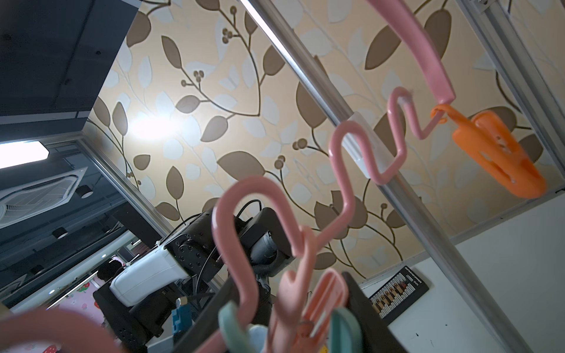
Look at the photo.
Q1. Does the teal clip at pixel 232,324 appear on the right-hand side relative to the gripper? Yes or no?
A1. No

